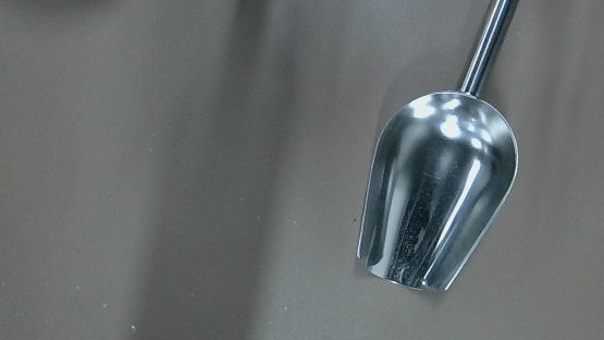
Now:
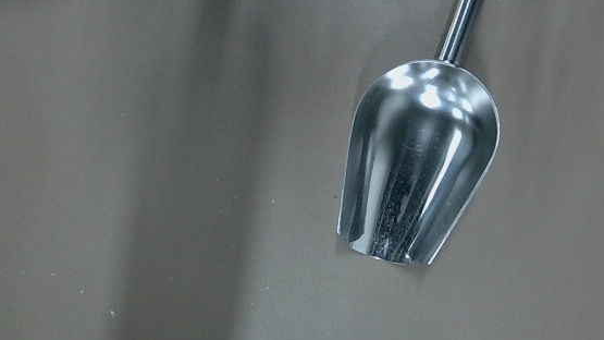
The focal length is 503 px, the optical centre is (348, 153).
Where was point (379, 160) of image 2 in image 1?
[399, 187]
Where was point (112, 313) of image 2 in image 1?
[133, 328]
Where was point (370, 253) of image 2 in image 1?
[388, 277]
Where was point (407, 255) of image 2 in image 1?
[424, 281]
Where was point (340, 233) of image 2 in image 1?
[359, 257]
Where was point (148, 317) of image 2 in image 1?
[168, 333]
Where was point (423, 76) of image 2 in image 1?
[445, 107]
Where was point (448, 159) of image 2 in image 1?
[467, 188]
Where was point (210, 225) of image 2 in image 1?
[232, 244]
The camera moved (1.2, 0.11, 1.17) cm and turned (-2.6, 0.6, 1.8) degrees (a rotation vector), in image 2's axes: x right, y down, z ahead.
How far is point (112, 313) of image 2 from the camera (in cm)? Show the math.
Same point in image 1: (133, 328)
Lens distortion: small
Corrected for the turn = (133, 328) rotated by (2.6, -0.6, -1.8) degrees = (135, 310)
Shift in x = 135 - 112 = 23 px
Pixels from centre = 135 - 348 = -213 px
Depth = (focal length * move right - pixels from centre * move ahead) / shift = (503 * 1.2 - (-213) * 1.17) / 23 = (603.6 - (-249.21)) / 23 = 852.81 / 23 = 37.1 cm
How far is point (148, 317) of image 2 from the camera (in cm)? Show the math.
Same point in image 1: (168, 333)
Lens distortion: small
Corrected for the turn = (168, 333) rotated by (2.6, -0.6, -1.8) degrees = (170, 314)
Shift in x = 170 - 148 = 22 px
Pixels from centre = 170 - 348 = -178 px
Depth = (focal length * move right - pixels from centre * move ahead) / shift = (503 * 1.2 - (-178) * 1.17) / 22 = (603.6 - (-208.26)) / 22 = 811.86 / 22 = 36.9 cm
